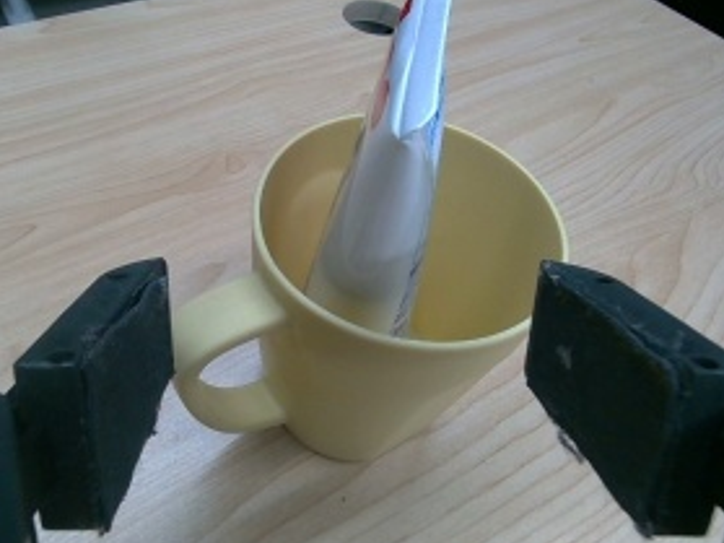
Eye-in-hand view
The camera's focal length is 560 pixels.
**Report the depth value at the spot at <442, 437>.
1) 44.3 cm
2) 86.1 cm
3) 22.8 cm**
3

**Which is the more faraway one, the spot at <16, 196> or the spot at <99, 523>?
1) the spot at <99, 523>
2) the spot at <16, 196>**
2

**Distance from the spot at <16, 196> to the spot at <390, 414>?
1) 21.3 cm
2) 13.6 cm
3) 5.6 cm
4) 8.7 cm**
1

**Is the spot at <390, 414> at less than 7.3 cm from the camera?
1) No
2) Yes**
1

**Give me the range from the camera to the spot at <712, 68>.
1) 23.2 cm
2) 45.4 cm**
2

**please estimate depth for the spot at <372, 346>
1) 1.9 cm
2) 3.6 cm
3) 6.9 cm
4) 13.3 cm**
4

